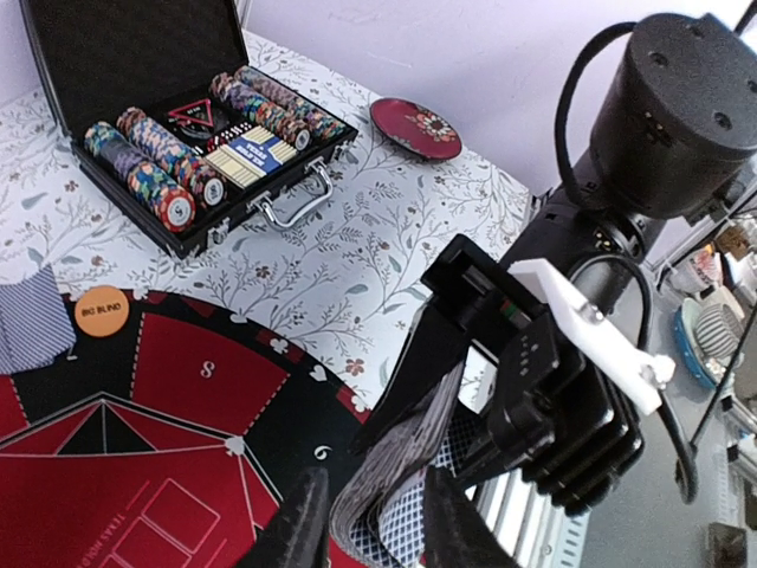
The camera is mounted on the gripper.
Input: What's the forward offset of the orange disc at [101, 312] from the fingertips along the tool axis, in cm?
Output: I'd say 17.7 centimeters.
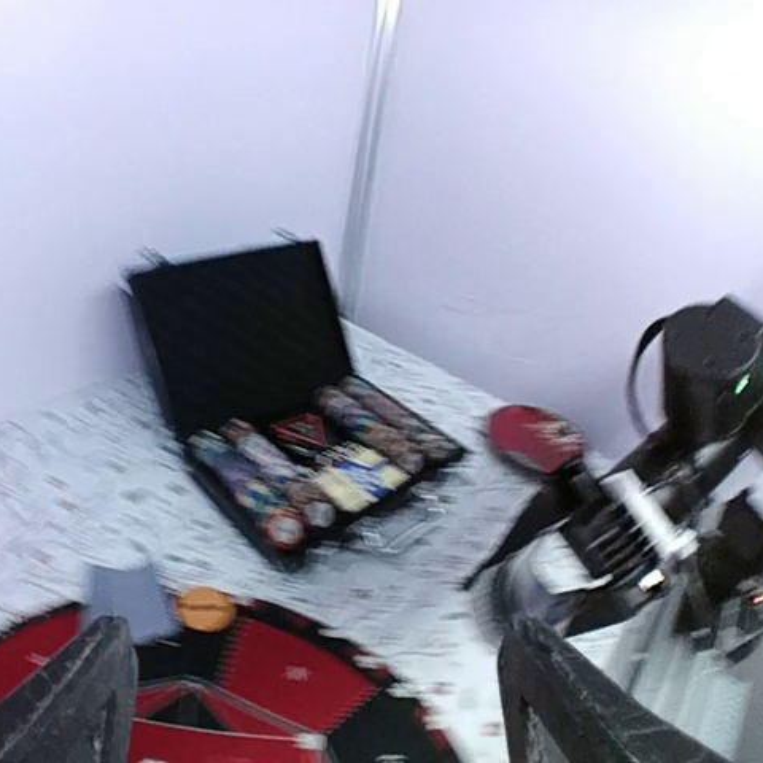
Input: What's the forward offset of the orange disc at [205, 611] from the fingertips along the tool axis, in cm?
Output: I'd say 25.4 centimeters.
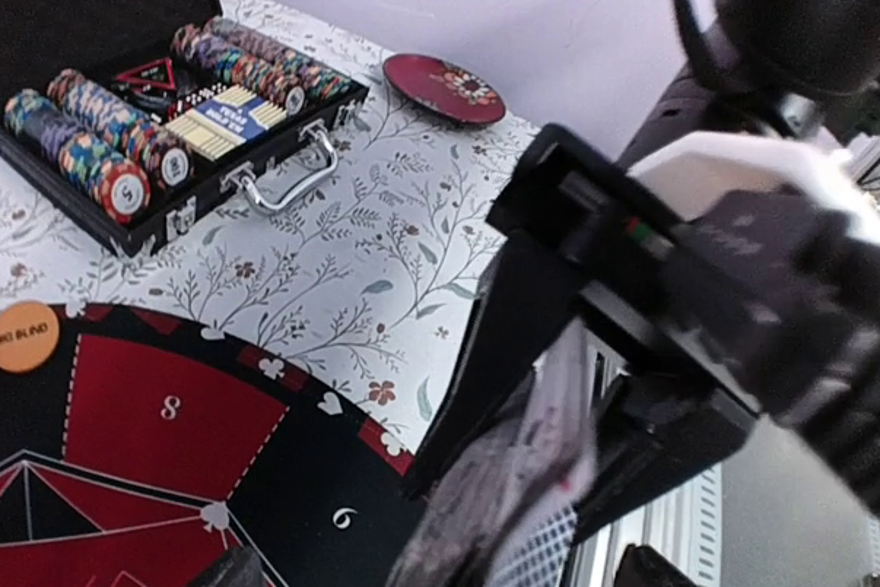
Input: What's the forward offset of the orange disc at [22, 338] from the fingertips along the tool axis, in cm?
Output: I'd say 12.9 centimeters.
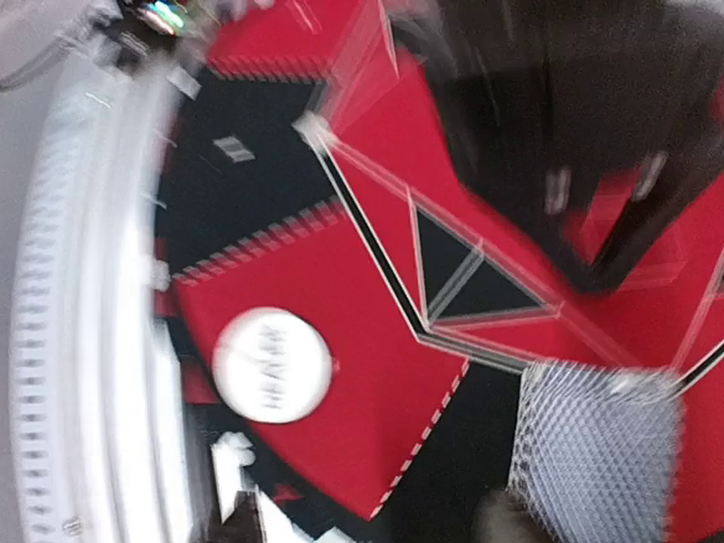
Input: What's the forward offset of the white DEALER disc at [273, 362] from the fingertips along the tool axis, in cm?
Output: I'd say 7.8 centimeters.
